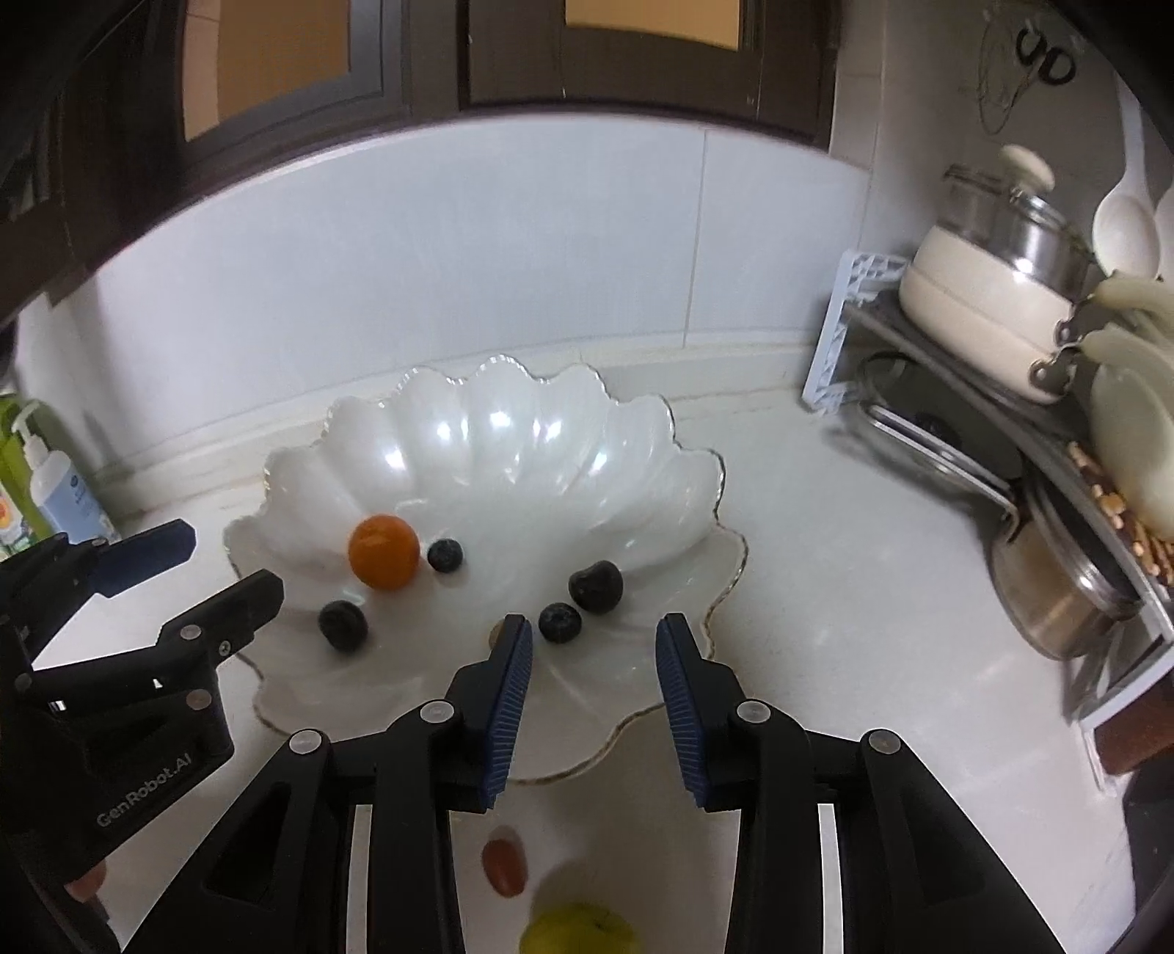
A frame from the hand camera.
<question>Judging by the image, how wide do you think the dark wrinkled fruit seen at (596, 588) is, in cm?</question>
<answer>2.9 cm</answer>
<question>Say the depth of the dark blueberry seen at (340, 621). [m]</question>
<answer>0.210 m</answer>
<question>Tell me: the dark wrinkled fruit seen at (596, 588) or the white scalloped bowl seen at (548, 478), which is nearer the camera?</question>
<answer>The dark wrinkled fruit</answer>
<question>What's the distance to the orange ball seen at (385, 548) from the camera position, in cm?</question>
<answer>23.6 cm</answer>
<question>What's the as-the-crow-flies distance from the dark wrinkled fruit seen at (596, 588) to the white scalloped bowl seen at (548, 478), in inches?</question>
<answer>4.1 in</answer>
